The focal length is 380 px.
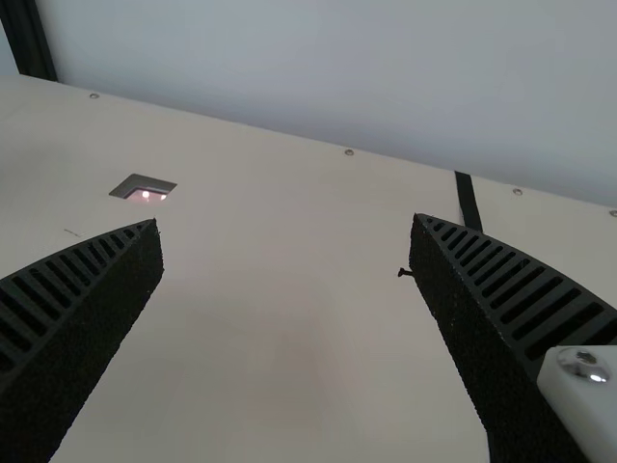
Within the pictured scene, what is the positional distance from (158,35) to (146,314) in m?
0.481

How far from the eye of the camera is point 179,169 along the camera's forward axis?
49.3cm

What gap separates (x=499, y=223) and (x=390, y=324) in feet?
0.800

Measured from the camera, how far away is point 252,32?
22.22 inches

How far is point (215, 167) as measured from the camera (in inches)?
19.90

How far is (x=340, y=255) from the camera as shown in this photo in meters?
0.406

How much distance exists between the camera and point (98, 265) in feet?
0.309

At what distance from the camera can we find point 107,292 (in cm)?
9.2

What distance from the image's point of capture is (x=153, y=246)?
0.118m

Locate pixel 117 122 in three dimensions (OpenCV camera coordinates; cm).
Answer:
(-29.0, -16.3, 56.7)

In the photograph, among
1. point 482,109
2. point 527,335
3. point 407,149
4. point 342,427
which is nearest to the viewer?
point 527,335

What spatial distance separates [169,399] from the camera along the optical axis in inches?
10.56

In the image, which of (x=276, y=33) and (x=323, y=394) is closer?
(x=323, y=394)

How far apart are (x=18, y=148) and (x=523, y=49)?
2.219ft

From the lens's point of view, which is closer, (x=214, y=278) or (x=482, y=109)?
(x=214, y=278)

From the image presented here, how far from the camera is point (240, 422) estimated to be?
0.860 ft

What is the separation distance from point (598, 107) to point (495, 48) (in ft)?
0.553

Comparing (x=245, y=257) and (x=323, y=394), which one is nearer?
(x=323, y=394)

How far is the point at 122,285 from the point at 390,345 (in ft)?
0.884

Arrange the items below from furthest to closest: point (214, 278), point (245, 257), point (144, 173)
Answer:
point (144, 173) > point (245, 257) > point (214, 278)

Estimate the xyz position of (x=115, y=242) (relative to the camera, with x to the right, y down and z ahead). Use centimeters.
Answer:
(-5.4, 0.3, 10.5)

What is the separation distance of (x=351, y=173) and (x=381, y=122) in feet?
0.405

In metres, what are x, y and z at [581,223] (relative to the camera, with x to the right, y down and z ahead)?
(0.373, -0.010, 0.512)
